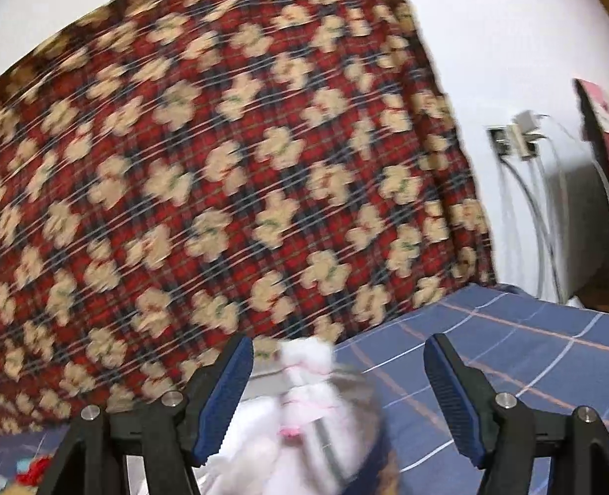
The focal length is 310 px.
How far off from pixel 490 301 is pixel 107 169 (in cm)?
63.9

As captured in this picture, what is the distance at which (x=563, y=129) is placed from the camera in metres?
0.592

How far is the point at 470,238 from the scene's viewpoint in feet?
1.661

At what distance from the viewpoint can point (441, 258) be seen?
1.734 ft

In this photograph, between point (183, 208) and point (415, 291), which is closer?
point (183, 208)

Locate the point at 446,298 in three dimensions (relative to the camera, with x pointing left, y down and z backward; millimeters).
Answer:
(-259, 93, -510)

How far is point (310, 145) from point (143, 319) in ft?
1.252

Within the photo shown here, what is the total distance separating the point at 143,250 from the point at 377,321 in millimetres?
401

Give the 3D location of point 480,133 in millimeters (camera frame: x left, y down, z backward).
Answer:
(-384, -261, -561)

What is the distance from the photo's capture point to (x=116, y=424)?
6.5cm

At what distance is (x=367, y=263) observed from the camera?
1.627 feet

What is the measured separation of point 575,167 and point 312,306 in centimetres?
84.2

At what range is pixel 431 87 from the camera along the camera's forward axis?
0.484 metres

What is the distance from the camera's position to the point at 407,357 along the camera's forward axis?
0.374 metres

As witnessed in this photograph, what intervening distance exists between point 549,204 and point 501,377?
59.0 centimetres

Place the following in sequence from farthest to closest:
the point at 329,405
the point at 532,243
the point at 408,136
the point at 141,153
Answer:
1. the point at 532,243
2. the point at 408,136
3. the point at 141,153
4. the point at 329,405

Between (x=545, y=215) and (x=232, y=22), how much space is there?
2.677ft

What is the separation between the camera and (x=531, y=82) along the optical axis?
0.579 metres

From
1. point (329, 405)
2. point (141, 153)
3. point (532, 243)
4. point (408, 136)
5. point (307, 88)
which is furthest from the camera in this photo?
point (532, 243)

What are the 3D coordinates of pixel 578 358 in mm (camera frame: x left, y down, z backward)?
(-278, 114, -201)

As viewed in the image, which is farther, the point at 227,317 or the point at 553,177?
the point at 553,177

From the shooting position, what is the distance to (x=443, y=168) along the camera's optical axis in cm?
49.7

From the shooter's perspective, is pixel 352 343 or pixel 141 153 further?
pixel 352 343
